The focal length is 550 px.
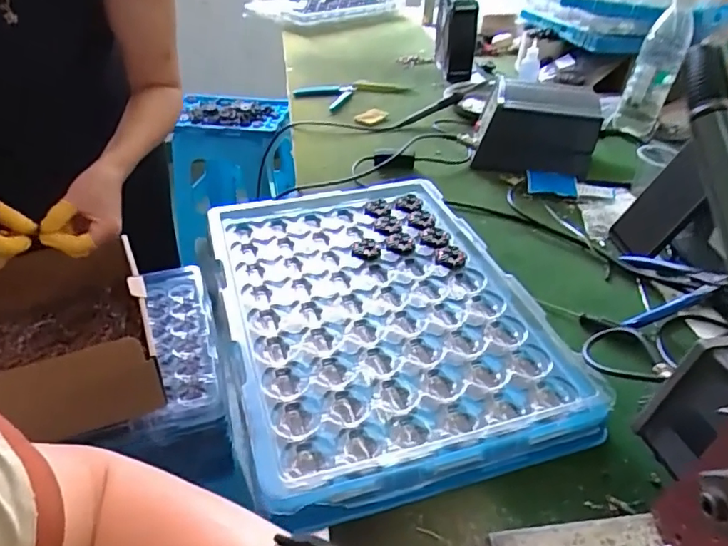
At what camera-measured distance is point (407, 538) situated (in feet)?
1.190

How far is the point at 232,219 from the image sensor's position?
2.052 feet

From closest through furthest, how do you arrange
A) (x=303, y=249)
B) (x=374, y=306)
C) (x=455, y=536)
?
(x=455, y=536) → (x=374, y=306) → (x=303, y=249)

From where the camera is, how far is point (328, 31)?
4.854 ft

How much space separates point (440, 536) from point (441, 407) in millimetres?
94

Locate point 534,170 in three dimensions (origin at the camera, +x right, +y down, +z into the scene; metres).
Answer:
(0.253, -0.153, 0.811)

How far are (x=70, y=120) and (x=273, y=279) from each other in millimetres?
580

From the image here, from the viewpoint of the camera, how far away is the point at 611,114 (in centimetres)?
96.8

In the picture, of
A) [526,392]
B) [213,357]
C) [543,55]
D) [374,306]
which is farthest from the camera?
[543,55]

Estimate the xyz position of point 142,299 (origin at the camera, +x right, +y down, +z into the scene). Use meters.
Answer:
(-0.260, 0.031, 0.639)

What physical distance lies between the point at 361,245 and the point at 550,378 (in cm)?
24.0

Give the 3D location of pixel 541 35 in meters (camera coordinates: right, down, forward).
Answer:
(0.373, -0.498, 1.147)

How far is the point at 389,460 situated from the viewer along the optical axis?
372mm

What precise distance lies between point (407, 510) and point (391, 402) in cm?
8.0

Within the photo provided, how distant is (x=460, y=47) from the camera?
3.767ft

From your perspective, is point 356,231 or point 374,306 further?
point 356,231

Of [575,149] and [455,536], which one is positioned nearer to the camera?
[455,536]

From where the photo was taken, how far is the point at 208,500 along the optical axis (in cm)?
30.5

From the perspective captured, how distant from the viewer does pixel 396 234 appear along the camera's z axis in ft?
2.010

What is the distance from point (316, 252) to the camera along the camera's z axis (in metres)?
0.583

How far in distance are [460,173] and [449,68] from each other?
1.477ft

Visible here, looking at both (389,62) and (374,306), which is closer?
(374,306)

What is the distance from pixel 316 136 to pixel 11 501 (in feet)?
2.471
